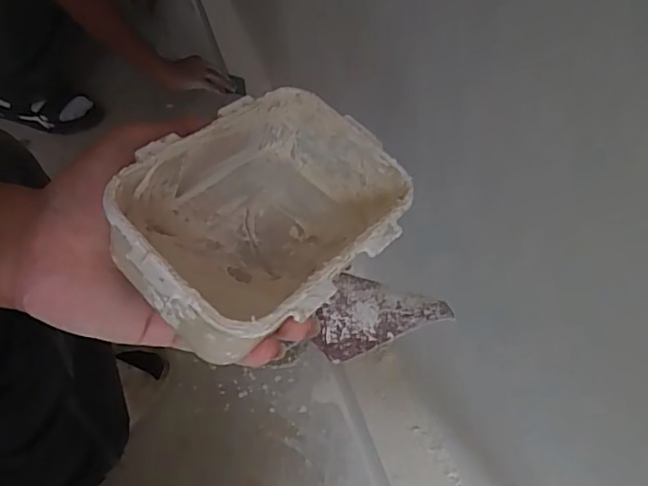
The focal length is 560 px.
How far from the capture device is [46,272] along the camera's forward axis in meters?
0.245

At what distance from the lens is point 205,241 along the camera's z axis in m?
0.283

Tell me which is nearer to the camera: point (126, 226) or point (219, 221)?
point (126, 226)

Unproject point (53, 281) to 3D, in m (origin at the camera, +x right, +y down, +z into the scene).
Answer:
(-0.126, 0.017, 0.247)

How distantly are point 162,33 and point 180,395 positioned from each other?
1.045m

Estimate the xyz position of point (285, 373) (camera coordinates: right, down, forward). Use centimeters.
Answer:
(-6.1, 18.9, 82.5)

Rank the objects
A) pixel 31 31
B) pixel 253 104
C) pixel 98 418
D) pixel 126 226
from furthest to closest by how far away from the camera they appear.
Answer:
pixel 31 31 → pixel 98 418 → pixel 253 104 → pixel 126 226

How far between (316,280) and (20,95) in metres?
1.097

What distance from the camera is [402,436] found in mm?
721

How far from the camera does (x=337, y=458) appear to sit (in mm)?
758

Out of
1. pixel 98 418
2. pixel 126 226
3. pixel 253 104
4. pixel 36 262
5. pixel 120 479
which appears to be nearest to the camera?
pixel 126 226

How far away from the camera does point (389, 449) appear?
707 mm

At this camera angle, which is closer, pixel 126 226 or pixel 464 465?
pixel 126 226

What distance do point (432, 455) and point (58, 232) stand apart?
57.6 cm

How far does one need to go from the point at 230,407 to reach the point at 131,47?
0.658m

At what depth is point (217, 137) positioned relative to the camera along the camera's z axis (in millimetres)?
275

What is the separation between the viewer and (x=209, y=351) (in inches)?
9.42

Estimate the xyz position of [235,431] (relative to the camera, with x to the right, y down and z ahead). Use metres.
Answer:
(-0.125, 0.256, 0.769)

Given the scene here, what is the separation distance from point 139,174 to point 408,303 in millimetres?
146

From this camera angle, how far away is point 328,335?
0.961 ft

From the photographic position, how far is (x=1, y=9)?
94.6cm

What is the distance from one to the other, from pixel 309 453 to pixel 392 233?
569mm

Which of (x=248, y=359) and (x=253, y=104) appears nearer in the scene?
(x=248, y=359)
